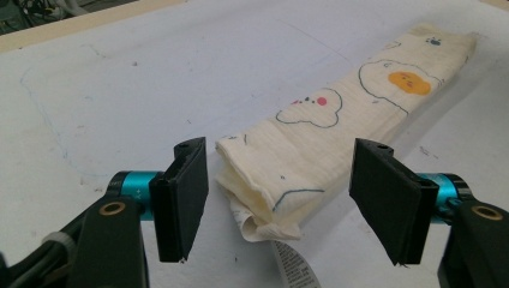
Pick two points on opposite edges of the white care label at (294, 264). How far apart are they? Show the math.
Actual size ≈ 1.6 cm
Endpoints: (280, 269), (305, 261)
Size in pixels = √((305 − 280)² + (269 − 261)²) = 26 px
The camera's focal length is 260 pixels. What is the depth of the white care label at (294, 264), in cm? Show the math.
Depth = focal length × actual size ÷ size in pixels = 260 × 1.6 ÷ 26 = 16.0 cm
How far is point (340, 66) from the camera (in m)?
0.290
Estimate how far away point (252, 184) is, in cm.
15.2
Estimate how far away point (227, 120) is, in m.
0.227
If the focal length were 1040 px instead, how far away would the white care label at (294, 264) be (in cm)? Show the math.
Depth = focal length × actual size ÷ size in pixels = 1040 × 1.6 ÷ 26 = 64.0 cm
